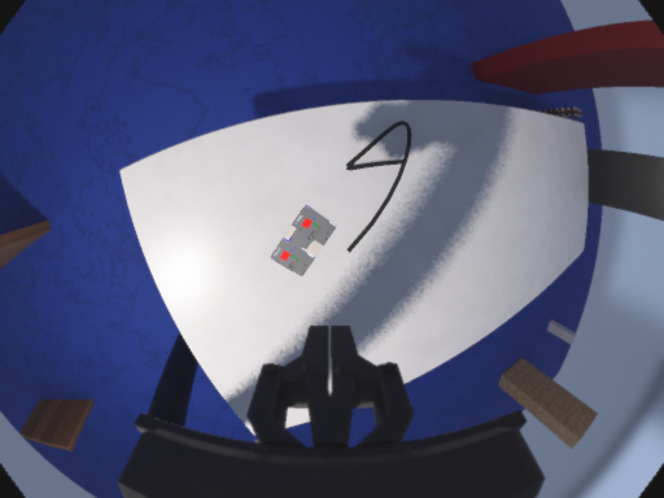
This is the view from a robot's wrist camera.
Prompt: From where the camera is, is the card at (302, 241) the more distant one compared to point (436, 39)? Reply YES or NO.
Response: NO.

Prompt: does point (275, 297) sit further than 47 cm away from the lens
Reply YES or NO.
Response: NO.

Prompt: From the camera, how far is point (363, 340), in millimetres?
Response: Roughly 403 mm from the viewpoint.

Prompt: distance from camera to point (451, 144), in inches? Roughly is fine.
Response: 14 in from the camera.

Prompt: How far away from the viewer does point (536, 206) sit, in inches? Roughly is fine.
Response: Maybe 18 in.

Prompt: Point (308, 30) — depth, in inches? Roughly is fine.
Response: 29 in or so.

